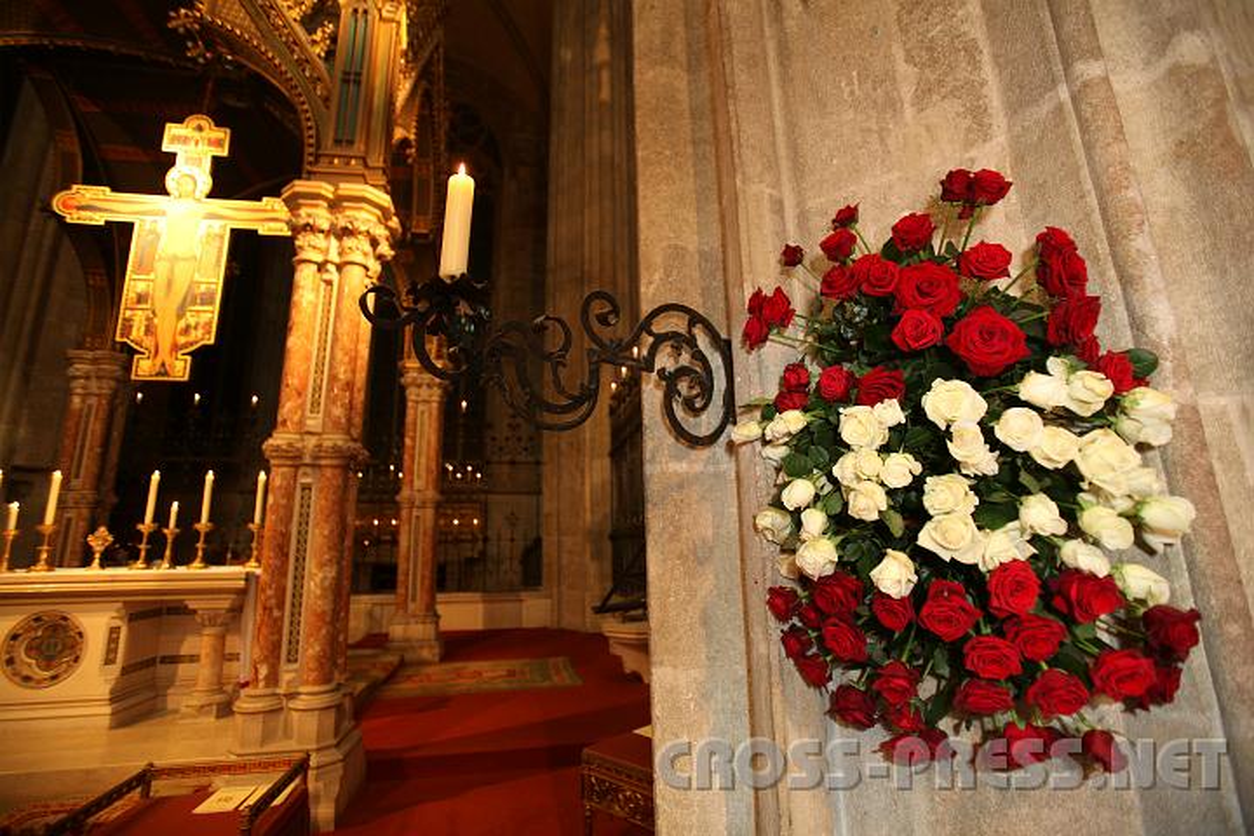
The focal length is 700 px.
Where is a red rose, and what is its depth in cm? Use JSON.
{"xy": [988, 342], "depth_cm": 79.7}
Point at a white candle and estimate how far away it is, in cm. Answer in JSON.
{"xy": [457, 225], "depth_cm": 105.8}
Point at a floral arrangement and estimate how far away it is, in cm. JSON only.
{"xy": [964, 488], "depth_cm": 80.1}
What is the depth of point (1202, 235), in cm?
87.3
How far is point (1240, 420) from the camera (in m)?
0.83
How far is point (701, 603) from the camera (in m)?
1.10
